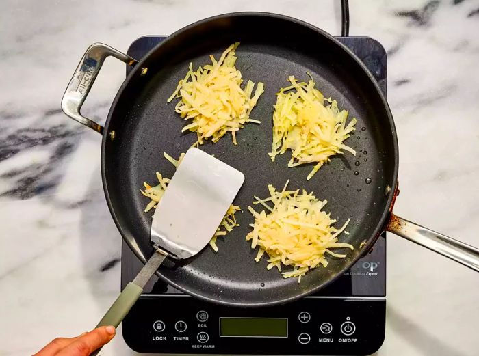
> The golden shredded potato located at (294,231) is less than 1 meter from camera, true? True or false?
True.
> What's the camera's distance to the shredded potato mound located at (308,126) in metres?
0.835 meters.
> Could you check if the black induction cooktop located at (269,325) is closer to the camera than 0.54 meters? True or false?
False.
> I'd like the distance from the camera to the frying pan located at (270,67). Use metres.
0.867 meters.
